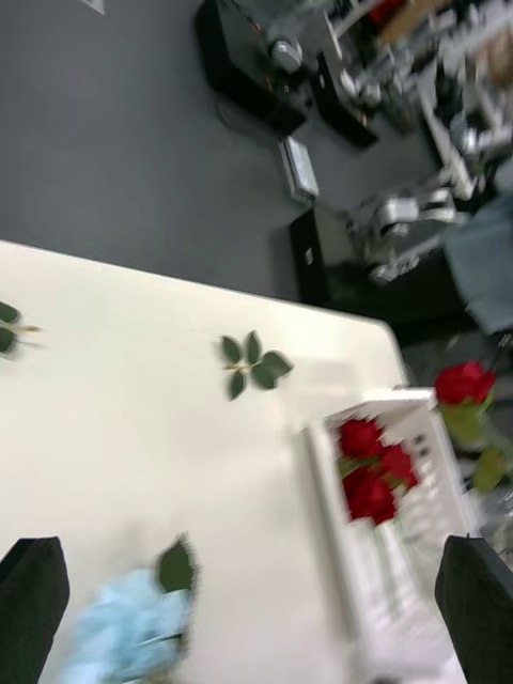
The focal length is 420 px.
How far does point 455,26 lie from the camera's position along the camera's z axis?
3.037 metres

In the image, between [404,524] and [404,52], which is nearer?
[404,524]

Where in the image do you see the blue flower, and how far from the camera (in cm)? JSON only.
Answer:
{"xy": [128, 631], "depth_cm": 33.7}

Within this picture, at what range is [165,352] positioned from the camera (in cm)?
53.7

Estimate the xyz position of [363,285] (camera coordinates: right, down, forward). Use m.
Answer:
(0.616, -0.318, 2.358)

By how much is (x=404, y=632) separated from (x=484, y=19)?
3873 mm

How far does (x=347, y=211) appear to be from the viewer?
3.079 meters

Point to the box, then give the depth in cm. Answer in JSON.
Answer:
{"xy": [325, 481], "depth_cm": 62.2}

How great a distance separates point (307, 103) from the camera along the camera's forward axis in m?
2.931

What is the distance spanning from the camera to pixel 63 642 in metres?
0.353

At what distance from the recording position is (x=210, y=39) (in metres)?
2.335

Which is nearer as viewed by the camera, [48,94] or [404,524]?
[404,524]

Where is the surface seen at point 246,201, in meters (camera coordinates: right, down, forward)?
(-0.041, -0.736, 2.185)

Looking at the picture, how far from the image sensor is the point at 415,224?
6.535 feet

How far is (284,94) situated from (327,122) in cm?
104.9

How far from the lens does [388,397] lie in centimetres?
65.9

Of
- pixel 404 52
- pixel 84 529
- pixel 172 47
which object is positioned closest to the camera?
pixel 84 529

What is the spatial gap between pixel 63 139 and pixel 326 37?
353.4 cm

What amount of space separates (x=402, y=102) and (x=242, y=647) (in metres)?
5.497
